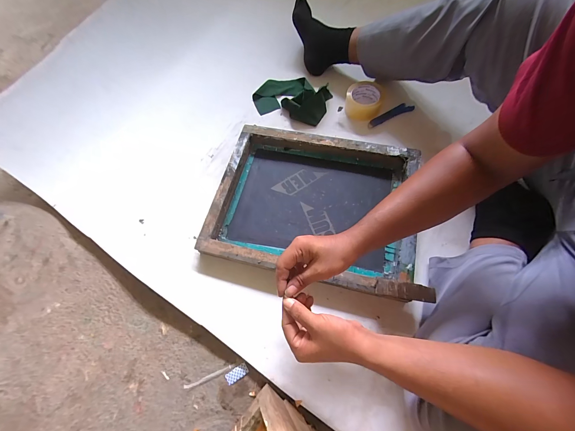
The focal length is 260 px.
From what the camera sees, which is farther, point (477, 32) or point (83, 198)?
point (83, 198)

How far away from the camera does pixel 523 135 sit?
0.32 m

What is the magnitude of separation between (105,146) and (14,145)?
203mm

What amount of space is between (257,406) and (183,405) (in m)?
0.16

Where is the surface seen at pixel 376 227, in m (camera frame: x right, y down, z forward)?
(0.136, 0.018, 0.395)

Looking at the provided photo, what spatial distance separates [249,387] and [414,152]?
2.029 feet

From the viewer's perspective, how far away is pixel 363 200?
0.60 m

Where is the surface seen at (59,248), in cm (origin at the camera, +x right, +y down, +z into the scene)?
(-57.1, 8.2, 63.3)

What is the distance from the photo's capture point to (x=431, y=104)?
2.209 feet

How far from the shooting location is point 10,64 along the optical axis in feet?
3.04

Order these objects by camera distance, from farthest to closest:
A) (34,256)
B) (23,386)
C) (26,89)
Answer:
(26,89) → (34,256) → (23,386)

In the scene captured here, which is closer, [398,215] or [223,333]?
[398,215]

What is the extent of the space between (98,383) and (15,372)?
18.6 cm

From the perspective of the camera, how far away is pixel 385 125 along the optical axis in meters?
0.68

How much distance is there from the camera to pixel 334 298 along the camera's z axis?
20.84 inches

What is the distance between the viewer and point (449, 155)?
392 mm

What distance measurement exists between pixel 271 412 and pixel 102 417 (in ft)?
1.12

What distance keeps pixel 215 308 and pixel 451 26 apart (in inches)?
29.37

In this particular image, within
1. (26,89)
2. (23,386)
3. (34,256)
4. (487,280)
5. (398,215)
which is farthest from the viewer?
(26,89)

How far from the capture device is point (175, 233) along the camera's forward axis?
0.62 m

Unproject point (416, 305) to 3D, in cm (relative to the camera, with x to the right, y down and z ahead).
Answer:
(25.5, 17.7, 50.9)

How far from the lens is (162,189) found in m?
0.66

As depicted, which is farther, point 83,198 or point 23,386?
point 83,198
